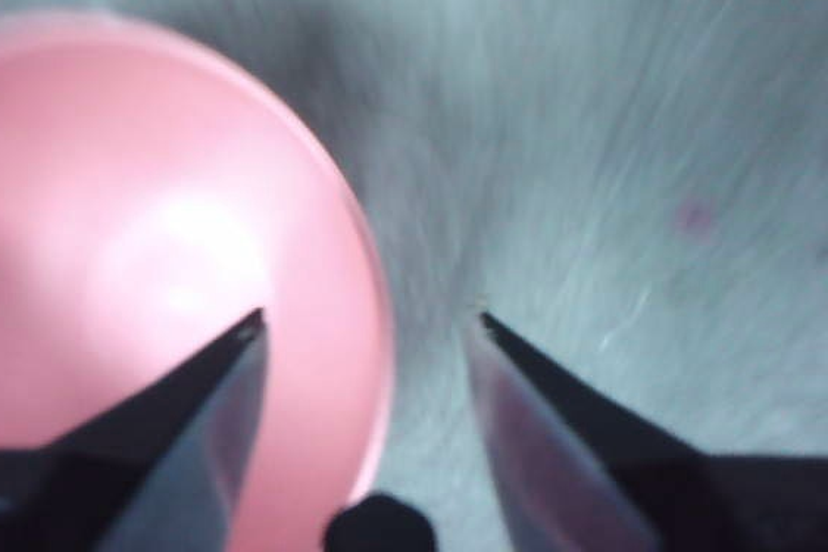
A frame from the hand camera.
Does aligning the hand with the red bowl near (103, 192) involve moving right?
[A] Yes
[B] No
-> B
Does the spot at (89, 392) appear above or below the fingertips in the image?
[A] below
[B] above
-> A
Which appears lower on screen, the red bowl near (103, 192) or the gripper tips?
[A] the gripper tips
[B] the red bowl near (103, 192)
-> A
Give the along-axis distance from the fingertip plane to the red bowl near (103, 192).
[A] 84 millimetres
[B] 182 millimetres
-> A
